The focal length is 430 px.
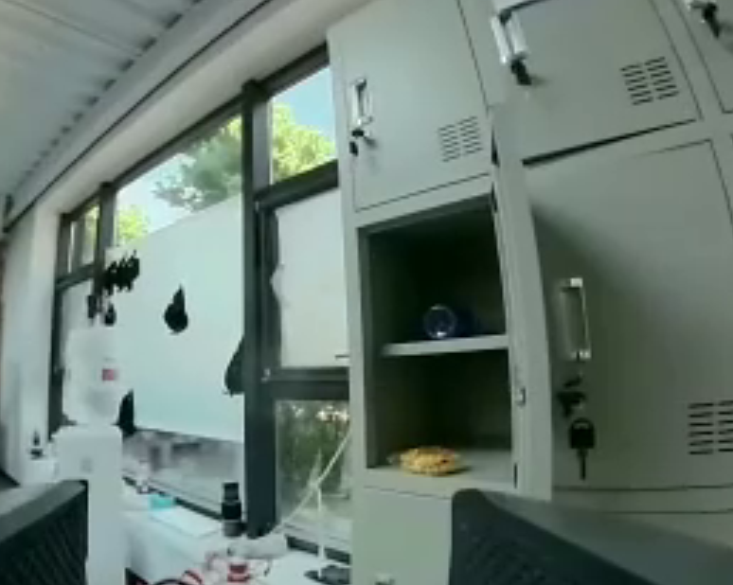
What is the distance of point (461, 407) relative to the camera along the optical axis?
3.409 feet

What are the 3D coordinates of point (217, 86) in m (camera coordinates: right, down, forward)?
(-0.744, -1.090, 2.018)

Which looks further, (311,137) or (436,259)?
(311,137)

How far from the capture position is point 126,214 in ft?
9.049

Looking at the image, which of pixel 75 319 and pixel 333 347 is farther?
pixel 75 319

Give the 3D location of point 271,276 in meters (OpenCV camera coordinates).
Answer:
(-0.414, -0.069, 1.847)

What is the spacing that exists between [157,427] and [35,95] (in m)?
2.308

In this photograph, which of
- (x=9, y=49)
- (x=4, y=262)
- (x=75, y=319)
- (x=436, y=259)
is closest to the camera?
(x=436, y=259)

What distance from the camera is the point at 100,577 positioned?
4.529 ft

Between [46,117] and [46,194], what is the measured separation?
87.1 centimetres

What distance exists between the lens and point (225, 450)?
195.3 centimetres

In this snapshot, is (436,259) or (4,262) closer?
(436,259)

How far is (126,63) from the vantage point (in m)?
2.077

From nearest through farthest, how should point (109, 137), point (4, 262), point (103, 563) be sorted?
point (103, 563) → point (109, 137) → point (4, 262)

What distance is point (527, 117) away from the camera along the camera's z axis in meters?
0.615

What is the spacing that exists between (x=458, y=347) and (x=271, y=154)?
5.308 ft

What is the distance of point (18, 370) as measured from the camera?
2.918 metres

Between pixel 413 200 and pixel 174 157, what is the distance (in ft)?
7.537

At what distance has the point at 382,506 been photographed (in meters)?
0.662

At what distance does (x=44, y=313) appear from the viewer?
3091 millimetres

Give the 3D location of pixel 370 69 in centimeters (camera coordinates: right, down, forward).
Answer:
(2.0, -42.5, 77.7)

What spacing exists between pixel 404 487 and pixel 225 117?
7.047ft

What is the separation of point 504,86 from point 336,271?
44.36 inches
